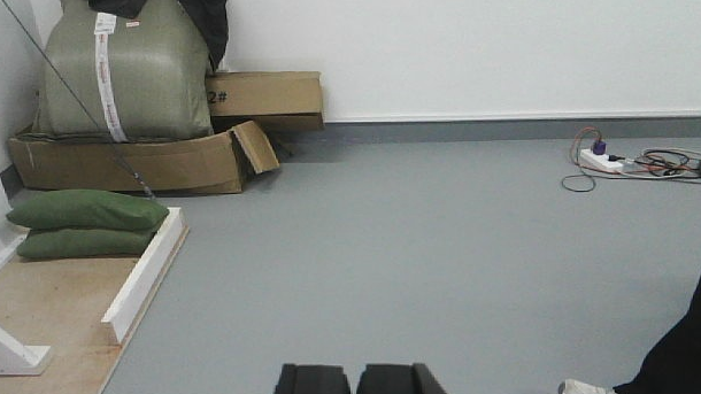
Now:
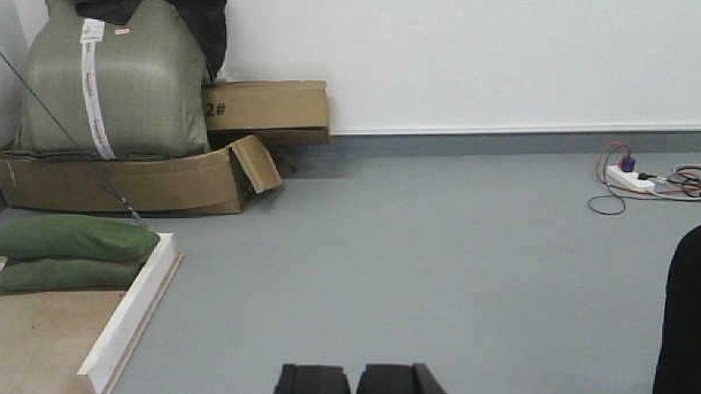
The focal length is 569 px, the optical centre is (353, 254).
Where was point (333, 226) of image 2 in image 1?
[327, 203]
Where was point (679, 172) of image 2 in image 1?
[646, 155]
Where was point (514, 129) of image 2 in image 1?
[495, 116]
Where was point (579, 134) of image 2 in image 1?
[556, 121]
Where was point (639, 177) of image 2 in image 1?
[609, 159]
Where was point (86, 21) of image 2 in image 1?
[99, 14]
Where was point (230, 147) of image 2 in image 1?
[232, 131]
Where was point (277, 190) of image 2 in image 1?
[275, 172]
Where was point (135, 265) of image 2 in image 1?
[147, 234]
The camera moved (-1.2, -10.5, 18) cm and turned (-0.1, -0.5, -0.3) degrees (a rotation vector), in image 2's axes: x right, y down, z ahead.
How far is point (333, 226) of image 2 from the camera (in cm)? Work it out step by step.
In image 1: (327, 203)
Lens distortion: small
Corrected for the turn = (327, 203) rotated by (0.1, 0.5, 0.3) degrees = (332, 202)
Parallax in y = 202 − 226 = -24 px
Pixels from centre = 202 − 254 = -52 px
Depth = (focal length × move down − pixels from centre × move ahead) ÷ parallax = (569 × (-10.5) − (-52) × 18) ÷ (-24) = (-5974.5 − (-936)) ÷ (-24) = -5038.5 ÷ (-24) = 209.9 cm
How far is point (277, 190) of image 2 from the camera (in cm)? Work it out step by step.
In image 1: (275, 172)
Lens distortion: small
Corrected for the turn = (275, 172) rotated by (0.1, 0.5, 0.3) degrees = (280, 171)
Parallax in y = 171 − 190 = -19 px
Pixels from centre = 171 − 254 = -83 px
Depth = (focal length × move down − pixels from centre × move ahead) ÷ parallax = (569 × (-10.5) − (-83) × 18) ÷ (-19) = (-5974.5 − (-1494)) ÷ (-19) = -4480.5 ÷ (-19) = 235.8 cm
